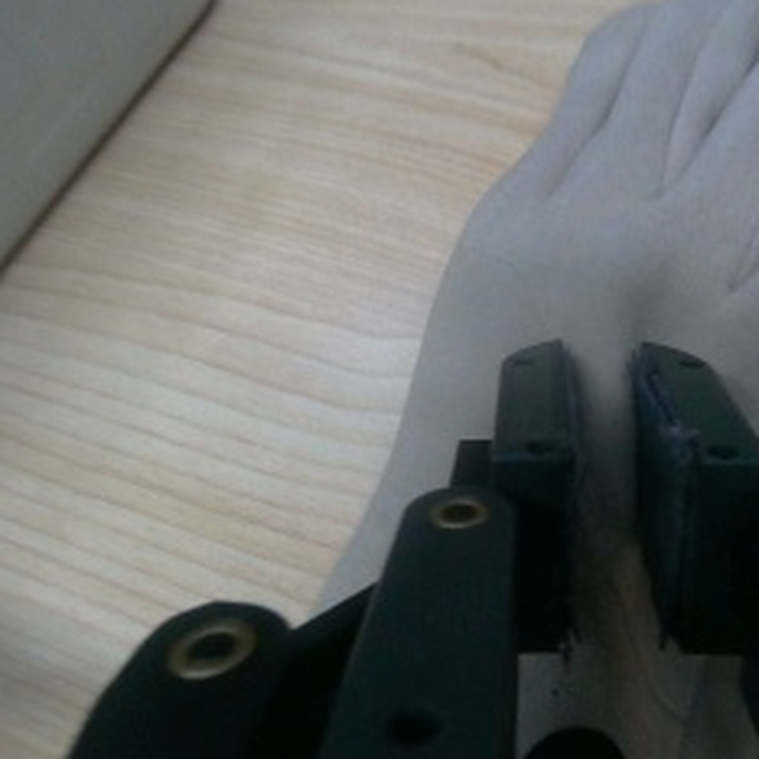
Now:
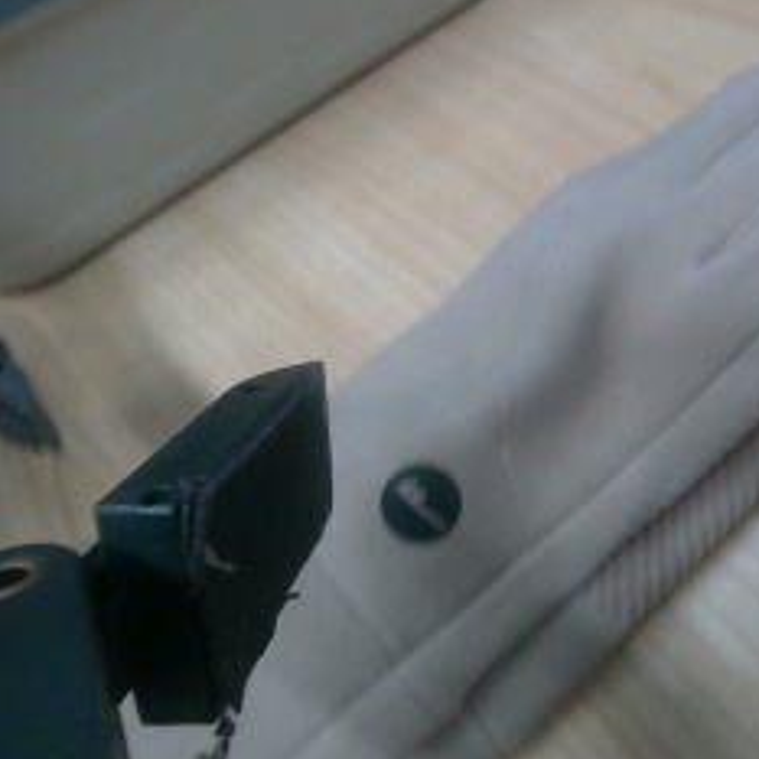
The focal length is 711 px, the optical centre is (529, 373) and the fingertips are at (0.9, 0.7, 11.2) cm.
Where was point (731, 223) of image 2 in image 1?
[754, 225]
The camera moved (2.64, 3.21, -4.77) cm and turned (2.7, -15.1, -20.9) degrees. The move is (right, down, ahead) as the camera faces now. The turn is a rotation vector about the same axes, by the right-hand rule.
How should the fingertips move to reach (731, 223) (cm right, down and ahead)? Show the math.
Same point in image 1: (754, 225)
Lens distortion: small
Without the rotation = (754, 225) rotated by (-2.7, 15.1, 20.9) degrees = (1018, 380)
Disparity in x = 1018 - 731 = 287 px
Pixels from centre = 1018 - 529 = 489 px
Depth = (focal length · move right - pixels from centre · move ahead) / disparity = (711 · 2.64 - 489 · (-4.77)) / 287 = (1877.04 - (-2332.53)) / 287 = 4209.57 / 287 = 14.7 cm
Right of the camera = (x - centre x) · depth / focal length = (731 - 529) · 14.7 / 711 = 4.2 cm
Down from the camera = (y - centre y) · depth / focal length = (223 - 373) · 14.7 / 711 = -3.1 cm
From the fingertips = (right, down, depth) - fingertips = (4.2, -3.1, 14.7) - (0.9, 0.7, 11.2) = (3.3, -3.8, 3.5) cm
Between the fingers? no
